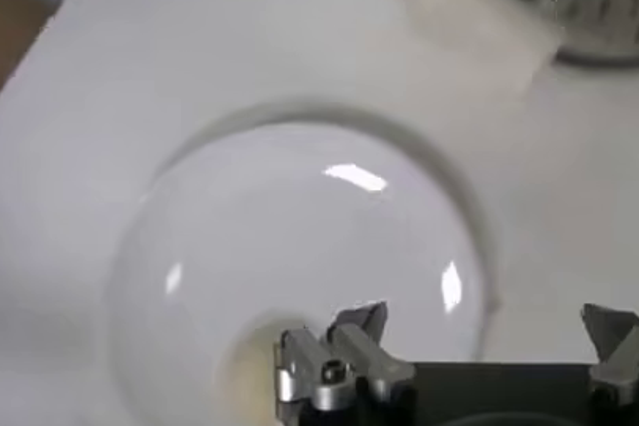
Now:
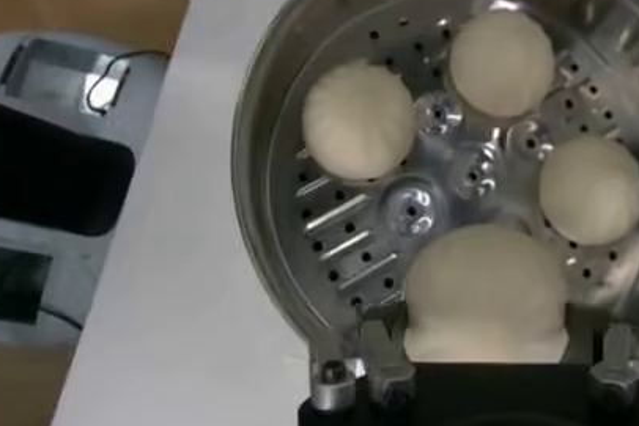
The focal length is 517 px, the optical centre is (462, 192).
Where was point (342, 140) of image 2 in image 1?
out of view
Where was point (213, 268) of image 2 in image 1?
out of view
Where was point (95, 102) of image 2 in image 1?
out of view
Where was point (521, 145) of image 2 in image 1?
out of view
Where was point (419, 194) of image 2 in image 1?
out of view
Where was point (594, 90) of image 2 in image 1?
out of view
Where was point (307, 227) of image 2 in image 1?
out of view
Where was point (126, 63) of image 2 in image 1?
out of view
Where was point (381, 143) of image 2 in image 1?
out of view
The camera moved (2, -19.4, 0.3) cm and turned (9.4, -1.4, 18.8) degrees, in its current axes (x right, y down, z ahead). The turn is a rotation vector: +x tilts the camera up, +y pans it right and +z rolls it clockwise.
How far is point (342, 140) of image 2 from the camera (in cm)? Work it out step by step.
Same point in image 1: out of view, so can't triangulate
Depth by eye ≈ 32.2 cm
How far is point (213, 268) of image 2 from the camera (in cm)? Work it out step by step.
Same point in image 1: out of view, so can't triangulate
Depth by eye ≈ 46.5 cm
